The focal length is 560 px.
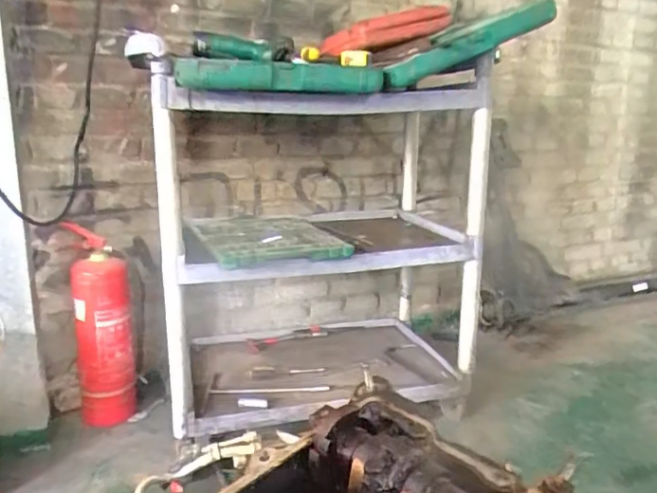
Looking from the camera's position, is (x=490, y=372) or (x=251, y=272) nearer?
(x=251, y=272)

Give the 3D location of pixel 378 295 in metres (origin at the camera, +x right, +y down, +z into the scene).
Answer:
(0.157, 0.153, 1.747)

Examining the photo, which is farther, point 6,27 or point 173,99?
point 6,27

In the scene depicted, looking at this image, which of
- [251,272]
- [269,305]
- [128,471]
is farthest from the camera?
[269,305]

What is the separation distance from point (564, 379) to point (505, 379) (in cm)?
14.7

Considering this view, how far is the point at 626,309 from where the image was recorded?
1.872 metres

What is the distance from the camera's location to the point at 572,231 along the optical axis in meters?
2.008

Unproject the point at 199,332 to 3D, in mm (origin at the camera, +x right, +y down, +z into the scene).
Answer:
(-341, 227, 1479)

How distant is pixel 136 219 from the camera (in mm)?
1398

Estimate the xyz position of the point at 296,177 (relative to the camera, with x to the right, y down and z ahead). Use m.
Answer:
(-0.089, -0.190, 1.546)

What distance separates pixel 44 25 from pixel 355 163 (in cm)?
83.8

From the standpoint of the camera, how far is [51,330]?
4.328 ft

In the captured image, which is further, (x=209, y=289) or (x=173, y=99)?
(x=209, y=289)

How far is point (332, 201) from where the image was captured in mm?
1647

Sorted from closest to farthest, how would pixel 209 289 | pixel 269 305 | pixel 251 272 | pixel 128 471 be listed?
pixel 251 272 → pixel 128 471 → pixel 209 289 → pixel 269 305

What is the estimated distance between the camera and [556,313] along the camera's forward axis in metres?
1.788

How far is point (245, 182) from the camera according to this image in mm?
1491

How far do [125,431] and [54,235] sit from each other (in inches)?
19.29

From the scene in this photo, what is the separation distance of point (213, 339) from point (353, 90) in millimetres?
799

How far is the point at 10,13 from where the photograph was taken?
109.1 centimetres

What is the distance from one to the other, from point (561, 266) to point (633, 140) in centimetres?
51.7

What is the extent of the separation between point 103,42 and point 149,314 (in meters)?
0.753

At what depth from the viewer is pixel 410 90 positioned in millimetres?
1057
